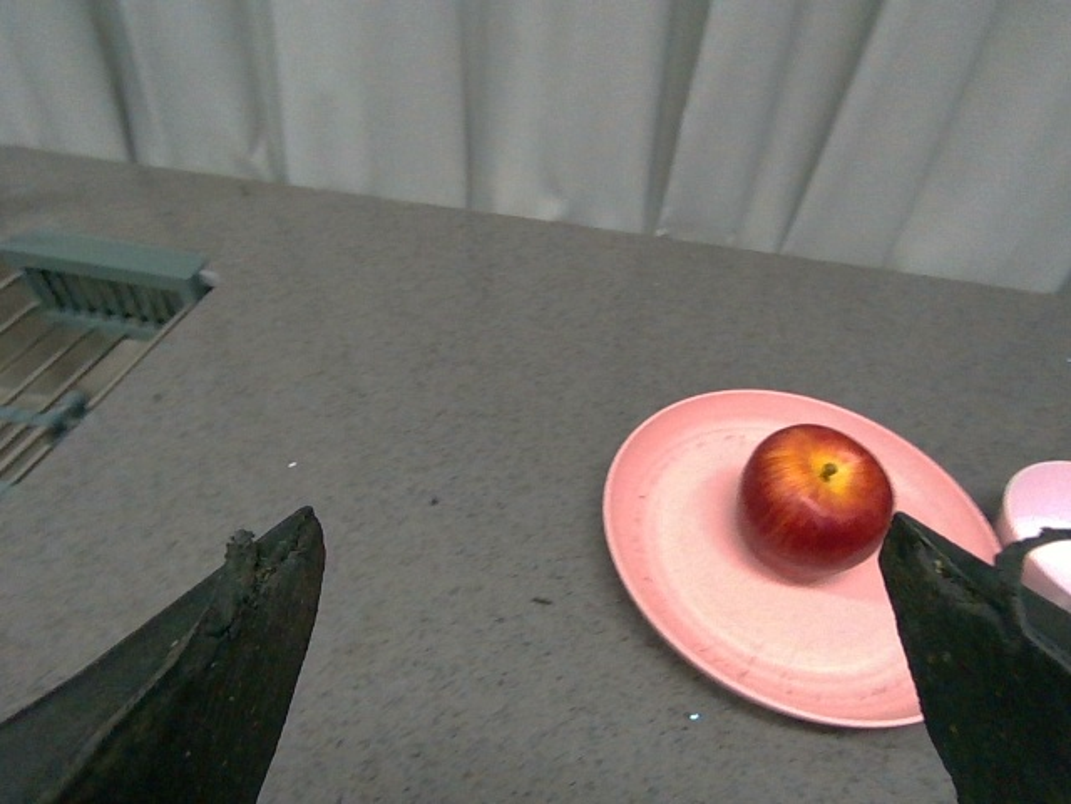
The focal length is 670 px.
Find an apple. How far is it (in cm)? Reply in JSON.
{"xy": [815, 493], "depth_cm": 34.2}
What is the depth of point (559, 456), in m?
0.451
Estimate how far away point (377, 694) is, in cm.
32.7
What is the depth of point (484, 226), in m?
0.681
